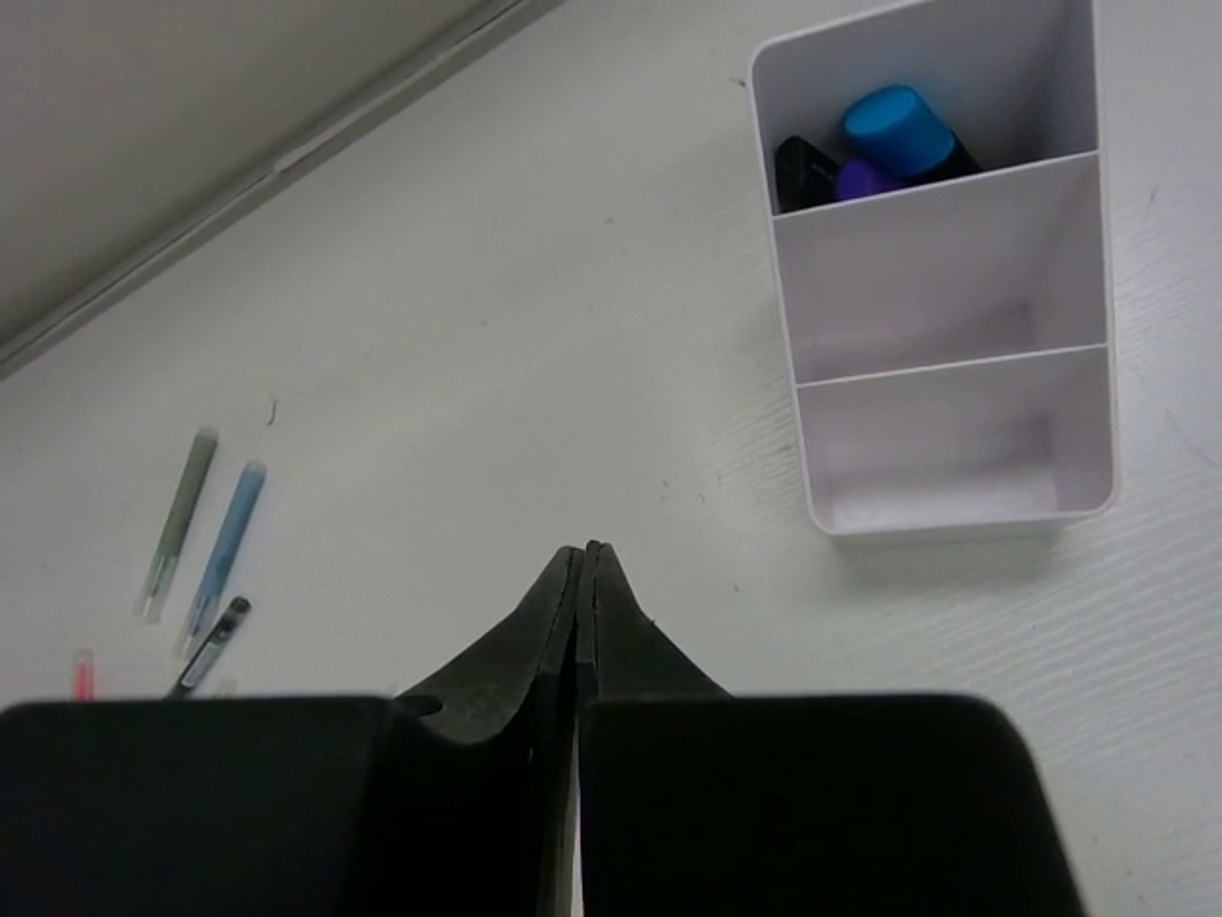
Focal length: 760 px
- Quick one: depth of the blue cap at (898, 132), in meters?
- It's about 0.243 m away.
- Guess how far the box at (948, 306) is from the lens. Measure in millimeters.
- It's 302 mm away.
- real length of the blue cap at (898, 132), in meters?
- I'd put the blue cap at (898, 132) at 0.034 m.
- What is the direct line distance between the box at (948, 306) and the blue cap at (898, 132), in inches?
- Roughly 3.3 in.
